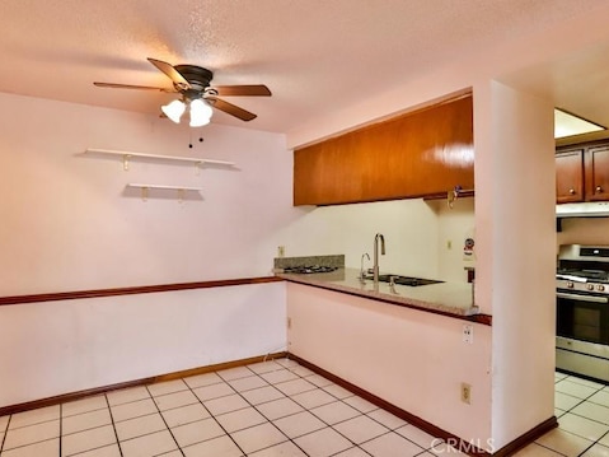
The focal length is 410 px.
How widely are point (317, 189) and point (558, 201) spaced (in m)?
2.38

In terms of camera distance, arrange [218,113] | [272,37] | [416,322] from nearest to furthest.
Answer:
[272,37] < [416,322] < [218,113]

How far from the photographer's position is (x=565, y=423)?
262 cm

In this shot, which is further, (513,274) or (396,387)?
(396,387)

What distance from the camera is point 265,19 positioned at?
76.6 inches

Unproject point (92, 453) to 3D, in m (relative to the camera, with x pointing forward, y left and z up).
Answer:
(2.52, 1.23, -1.31)

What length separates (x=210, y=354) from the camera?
3.86 meters

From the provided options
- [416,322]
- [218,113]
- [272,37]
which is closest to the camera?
[272,37]

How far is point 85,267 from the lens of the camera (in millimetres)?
3416

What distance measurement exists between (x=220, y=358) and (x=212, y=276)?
757mm

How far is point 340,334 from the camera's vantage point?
3.45m

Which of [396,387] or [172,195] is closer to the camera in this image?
[396,387]

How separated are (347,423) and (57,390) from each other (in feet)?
7.25

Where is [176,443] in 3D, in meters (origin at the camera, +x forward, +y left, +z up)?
(2.58, 0.77, -1.31)

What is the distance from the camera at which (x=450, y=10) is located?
179cm

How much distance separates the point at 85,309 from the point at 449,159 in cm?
296

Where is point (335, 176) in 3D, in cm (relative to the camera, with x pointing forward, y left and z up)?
(369, -28, 47)

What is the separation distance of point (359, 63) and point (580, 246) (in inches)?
121

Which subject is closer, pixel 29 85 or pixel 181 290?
pixel 29 85

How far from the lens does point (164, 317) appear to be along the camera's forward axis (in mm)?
3681

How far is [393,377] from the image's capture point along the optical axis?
2869mm

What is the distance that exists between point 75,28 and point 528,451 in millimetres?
3336

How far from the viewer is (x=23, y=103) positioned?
3208 mm
